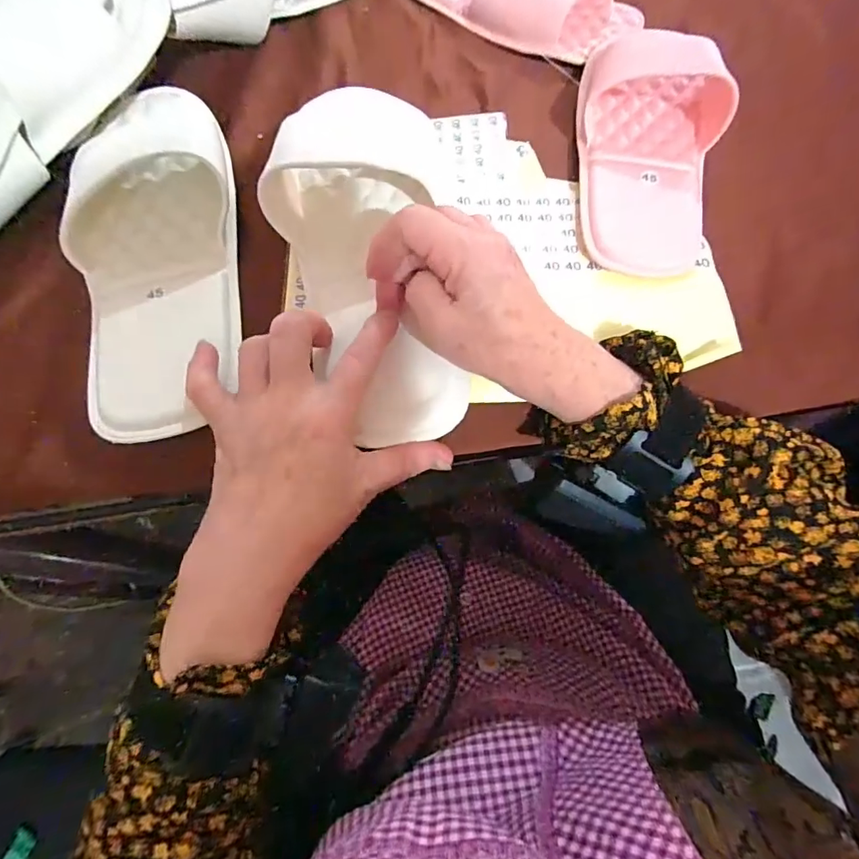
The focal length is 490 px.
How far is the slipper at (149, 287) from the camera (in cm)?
32.4
